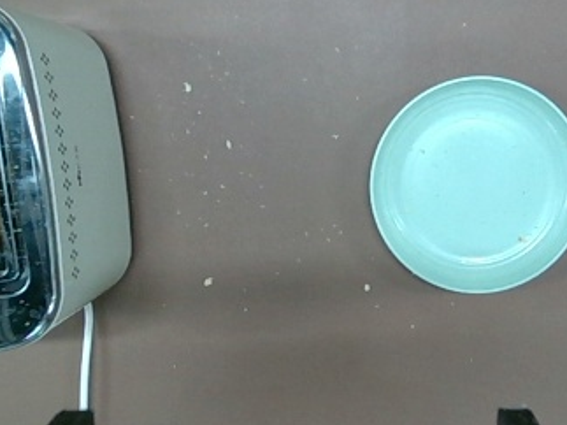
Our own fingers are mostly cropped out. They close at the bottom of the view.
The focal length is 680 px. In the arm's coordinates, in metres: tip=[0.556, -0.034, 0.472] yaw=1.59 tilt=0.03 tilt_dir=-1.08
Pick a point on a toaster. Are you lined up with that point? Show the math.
Toaster: at (37, 71)
Where the gripper would land: (346, 179)
Offset right in the image ≈ -0.211 m
Offset up in the image ≈ 0.099 m
Image right, in the arm's axes = (cos(yaw), sin(yaw)) = (cos(1.59), sin(1.59)) = (-0.019, 1.000)
Image up, in the arm's axes = (-sin(yaw), cos(yaw)) = (-1.000, -0.019)
Move = offset right · image right + offset up · image up = -0.211 · (-0.019, 1.000) + 0.099 · (-1.000, -0.019) = (-0.095, -0.213) m
Goal = tip + move = (0.556, -0.034) + (-0.095, -0.213) = (0.461, -0.247) m
Distance to move = √((-0.095)² + (-0.213)²) = 0.233 m
Lined up (within 0.02 m)? 0.233 ≥ 0.02, so no
